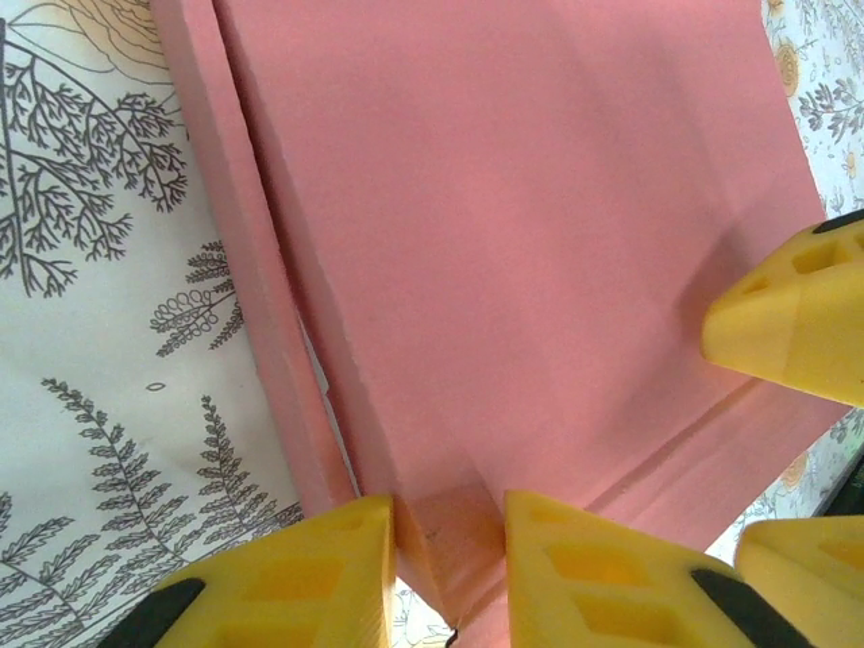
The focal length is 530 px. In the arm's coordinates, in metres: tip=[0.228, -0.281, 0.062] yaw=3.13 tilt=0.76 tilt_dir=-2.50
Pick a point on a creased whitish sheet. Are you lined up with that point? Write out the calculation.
Creased whitish sheet: pixel (142, 465)
Going straight down, the gripper lands at: (446, 517)
Gap right in the picture ≈ -0.042 m
Gap up in the picture ≈ 0.007 m
Picture right, in the arm's axes = (cos(yaw), sin(yaw)) = (cos(3.13), sin(3.13)) = (-1.000, 0.012)
Picture up, in the arm's axes = (-sin(yaw), cos(yaw)) = (-0.012, -1.000)
Move = gap right × picture right + gap up × picture up = -0.042 × (-1.000, 0.012) + 0.007 × (-0.012, -1.000) = (0.042, -0.008) m
Target = tip + move = (0.228, -0.281) + (0.042, -0.008) = (0.270, -0.289) m
Distance to move = √(0.042² + (-0.008)²) = 0.043 m
Lined up (within 0.02 m)? 0.043 ≥ 0.02, so no
